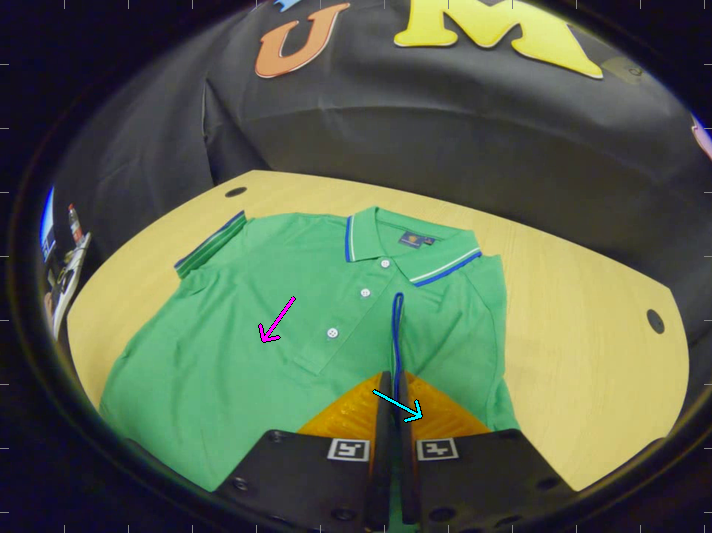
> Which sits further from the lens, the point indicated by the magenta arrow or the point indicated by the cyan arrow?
Depth comparison of the point indicated by the cyan arrow and the point indicated by the magenta arrow: the farther is the point indicated by the magenta arrow.
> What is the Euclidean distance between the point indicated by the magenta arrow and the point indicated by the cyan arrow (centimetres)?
Straight-line distance, the point indicated by the magenta arrow to the point indicated by the cyan arrow: 15.1 centimetres.
